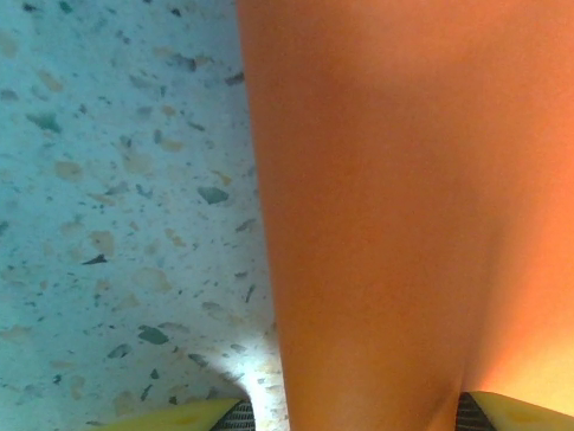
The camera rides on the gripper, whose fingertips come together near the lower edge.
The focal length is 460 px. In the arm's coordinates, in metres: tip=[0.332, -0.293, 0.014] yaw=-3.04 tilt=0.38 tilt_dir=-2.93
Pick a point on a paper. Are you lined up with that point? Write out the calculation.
Paper: pixel (439, 197)
Where the gripper would land: (350, 412)
Gap right in the picture ≈ 0.017 m
Gap up in the picture ≈ 0.043 m
Picture right, in the arm's axes = (cos(yaw), sin(yaw)) = (cos(-3.04), sin(-3.04)) = (-0.995, -0.101)
Picture up, in the arm's axes = (-sin(yaw), cos(yaw)) = (0.101, -0.995)
Move = gap right × picture right + gap up × picture up = 0.017 × (-0.995, -0.101) + 0.043 × (0.101, -0.995) = (-0.013, -0.045) m
Target = tip + move = (0.332, -0.293) + (-0.013, -0.045) = (0.319, -0.338) m
Distance to move = √((-0.013)² + (-0.045)²) = 0.047 m
Lined up (within 0.02 m)? 0.047 ≥ 0.02, so no
